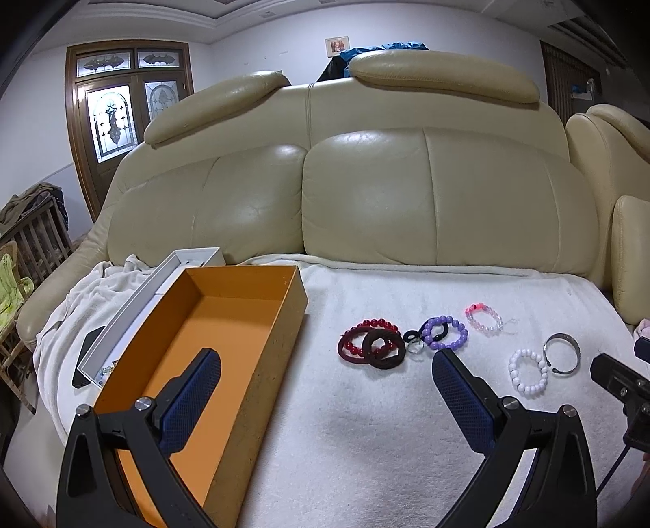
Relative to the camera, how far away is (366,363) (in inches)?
10.00

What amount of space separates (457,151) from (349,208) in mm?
231

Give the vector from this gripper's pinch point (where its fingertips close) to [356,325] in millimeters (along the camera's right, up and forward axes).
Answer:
(39, -24, 176)

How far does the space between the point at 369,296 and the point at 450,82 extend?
0.524 metres

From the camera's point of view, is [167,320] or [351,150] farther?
[351,150]

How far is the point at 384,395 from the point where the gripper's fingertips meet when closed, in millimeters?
133

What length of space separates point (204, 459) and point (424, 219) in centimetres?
44.1

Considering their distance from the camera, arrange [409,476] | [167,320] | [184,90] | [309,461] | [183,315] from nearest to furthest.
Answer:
[409,476] < [309,461] < [167,320] < [183,315] < [184,90]

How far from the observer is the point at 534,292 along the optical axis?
299 mm

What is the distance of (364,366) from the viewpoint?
0.832ft

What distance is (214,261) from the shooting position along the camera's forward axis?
0.438 m

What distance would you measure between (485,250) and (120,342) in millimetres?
650

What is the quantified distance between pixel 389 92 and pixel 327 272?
44.8cm

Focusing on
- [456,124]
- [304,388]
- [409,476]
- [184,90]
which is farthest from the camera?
[184,90]

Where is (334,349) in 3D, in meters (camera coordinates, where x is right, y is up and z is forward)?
(0.010, -0.081, 0.279)

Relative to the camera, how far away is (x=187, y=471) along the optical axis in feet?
0.547

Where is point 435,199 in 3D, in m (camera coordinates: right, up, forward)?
(0.180, 0.129, 0.365)

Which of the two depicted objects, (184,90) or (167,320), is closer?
(167,320)

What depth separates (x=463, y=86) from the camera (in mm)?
381

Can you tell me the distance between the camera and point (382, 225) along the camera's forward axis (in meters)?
0.401

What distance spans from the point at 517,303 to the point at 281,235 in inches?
17.12

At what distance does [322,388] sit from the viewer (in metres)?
0.239

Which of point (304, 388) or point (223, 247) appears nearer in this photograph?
point (304, 388)

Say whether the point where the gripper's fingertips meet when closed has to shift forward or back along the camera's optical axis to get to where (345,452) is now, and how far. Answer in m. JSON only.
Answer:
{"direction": "forward", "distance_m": 0.051}

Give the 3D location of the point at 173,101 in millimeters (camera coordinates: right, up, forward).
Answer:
(-2246, 2630, 2490)

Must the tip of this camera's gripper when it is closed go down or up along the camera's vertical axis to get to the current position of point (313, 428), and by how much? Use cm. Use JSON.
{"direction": "down", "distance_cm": 10.5}

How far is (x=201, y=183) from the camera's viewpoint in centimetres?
51.6
